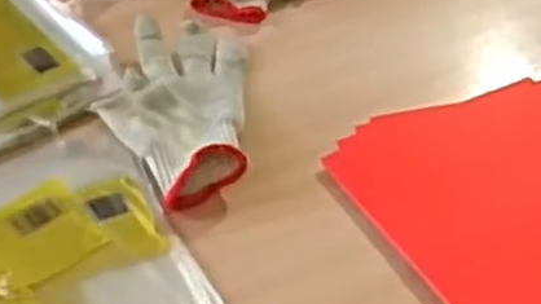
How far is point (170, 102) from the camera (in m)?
0.718
